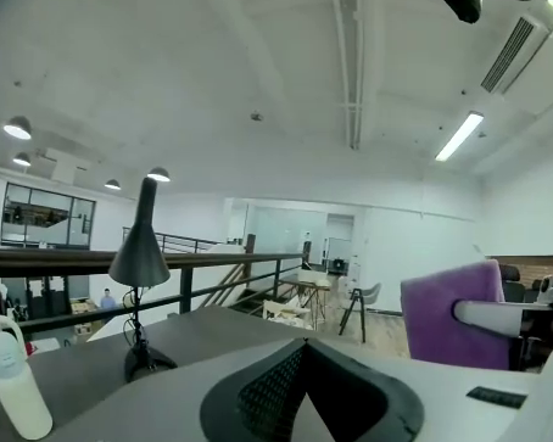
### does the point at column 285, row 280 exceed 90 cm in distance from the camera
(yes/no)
Yes

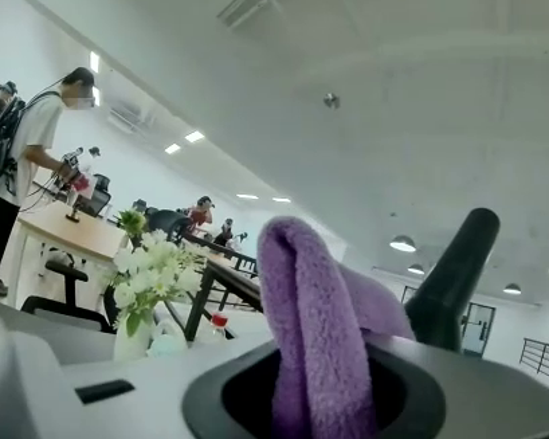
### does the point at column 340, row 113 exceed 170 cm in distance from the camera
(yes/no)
Yes

